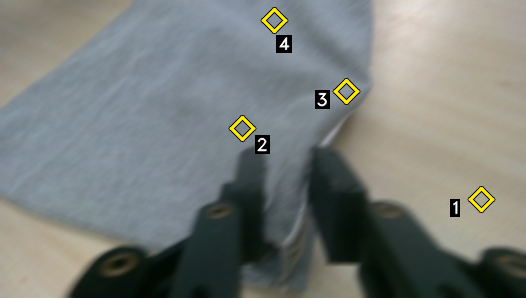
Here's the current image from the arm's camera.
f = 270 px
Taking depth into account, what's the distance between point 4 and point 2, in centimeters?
10.1

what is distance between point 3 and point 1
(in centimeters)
9.0

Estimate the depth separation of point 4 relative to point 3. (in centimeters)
4.8

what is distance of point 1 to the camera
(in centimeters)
13.6

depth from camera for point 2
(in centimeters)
16.8

